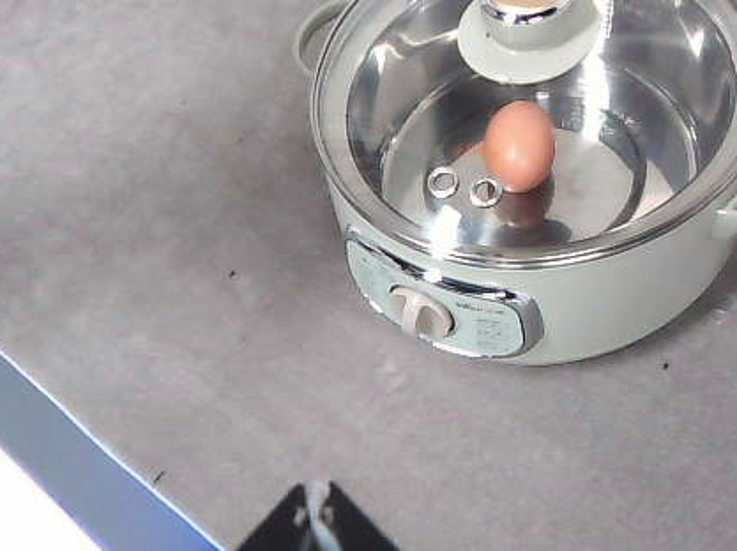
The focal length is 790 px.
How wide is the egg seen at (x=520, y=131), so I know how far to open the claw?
3.9 cm
